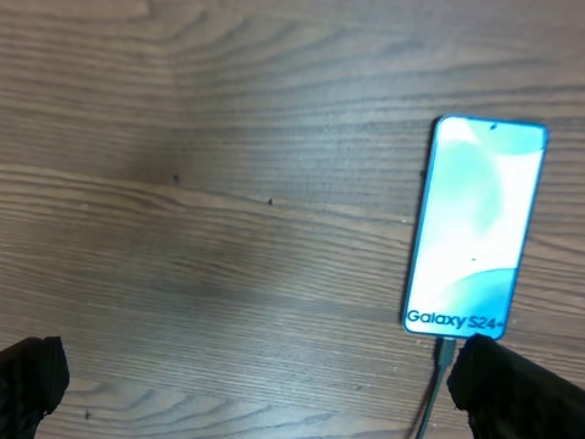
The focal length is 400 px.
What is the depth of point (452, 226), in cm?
27.6
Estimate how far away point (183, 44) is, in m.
0.266
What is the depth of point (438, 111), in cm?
27.0
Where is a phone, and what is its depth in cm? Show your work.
Position in the image: (489, 151)
Opposite edges: (454, 337), (493, 120)
Span in pixels = sqrt((493 - 454)^2 + (337 - 120)^2) = 220 px
True span: about 15.5 cm
Depth = focal length * true span / span in pixels = 400 * 15.5 / 220 = 28.2 cm
